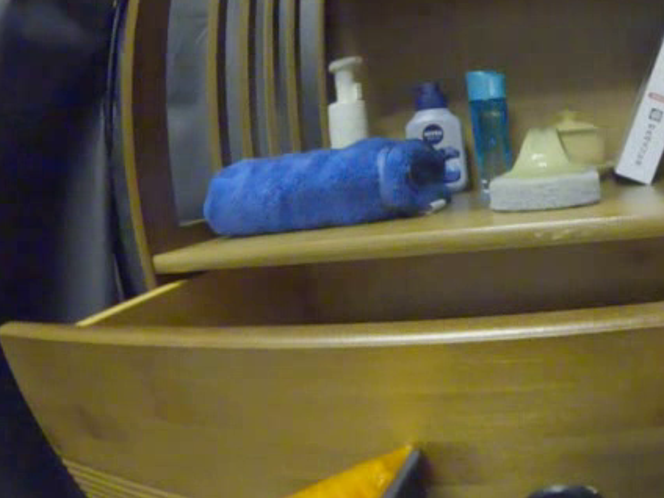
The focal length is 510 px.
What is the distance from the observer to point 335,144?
55.9cm

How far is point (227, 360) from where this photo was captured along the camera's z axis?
17.0 centimetres

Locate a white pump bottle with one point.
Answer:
(346,102)

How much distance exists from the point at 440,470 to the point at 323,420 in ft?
0.136

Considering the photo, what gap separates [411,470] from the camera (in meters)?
0.133

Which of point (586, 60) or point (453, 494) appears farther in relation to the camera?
point (586, 60)

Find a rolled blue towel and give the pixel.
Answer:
(317, 188)

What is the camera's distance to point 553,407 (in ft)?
0.420

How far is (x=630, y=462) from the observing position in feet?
0.397

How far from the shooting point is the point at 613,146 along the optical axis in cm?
49.9

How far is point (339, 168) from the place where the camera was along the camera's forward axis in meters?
0.344

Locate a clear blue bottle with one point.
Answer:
(487, 122)

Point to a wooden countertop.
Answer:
(638, 216)

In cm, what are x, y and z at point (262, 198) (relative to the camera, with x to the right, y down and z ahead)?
(-5.1, -4.0, 36.5)

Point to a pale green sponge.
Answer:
[545,176]

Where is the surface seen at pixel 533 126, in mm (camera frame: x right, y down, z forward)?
(221, -165, 539)

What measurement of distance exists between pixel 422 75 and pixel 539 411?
54.2cm

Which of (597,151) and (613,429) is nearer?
(613,429)

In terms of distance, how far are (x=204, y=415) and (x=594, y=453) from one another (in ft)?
0.449

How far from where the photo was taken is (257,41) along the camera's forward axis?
503 mm

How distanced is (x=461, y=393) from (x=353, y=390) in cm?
3.4

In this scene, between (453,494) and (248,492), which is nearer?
(453,494)

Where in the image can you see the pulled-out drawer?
(561, 390)
